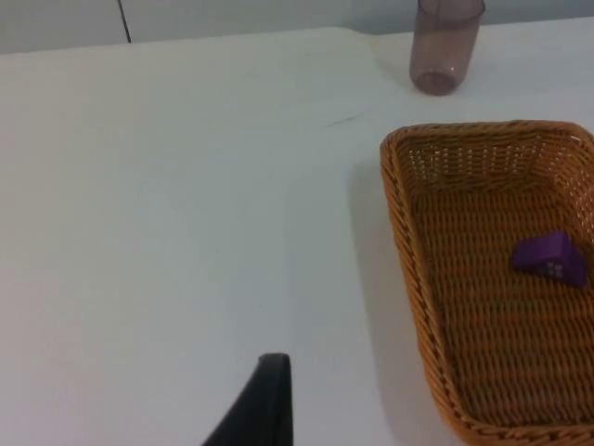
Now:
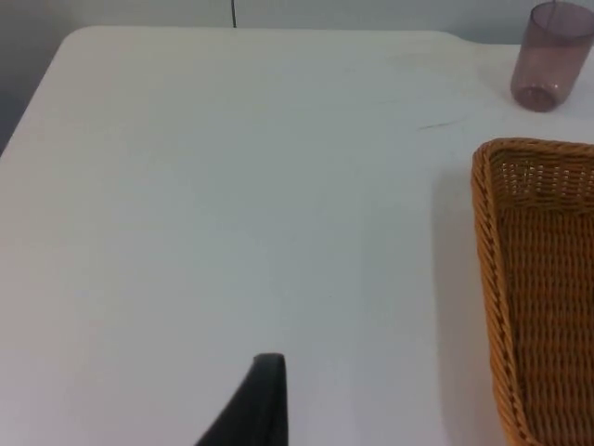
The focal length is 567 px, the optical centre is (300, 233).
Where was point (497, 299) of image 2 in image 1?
[417, 285]
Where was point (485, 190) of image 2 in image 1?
[395, 180]
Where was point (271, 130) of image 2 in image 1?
[179, 144]
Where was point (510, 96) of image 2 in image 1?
[409, 83]
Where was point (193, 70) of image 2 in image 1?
[90, 91]
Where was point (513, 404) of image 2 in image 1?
[445, 385]
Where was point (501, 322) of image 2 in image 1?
[424, 307]
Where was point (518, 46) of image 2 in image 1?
[411, 34]
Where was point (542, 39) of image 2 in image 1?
[431, 25]
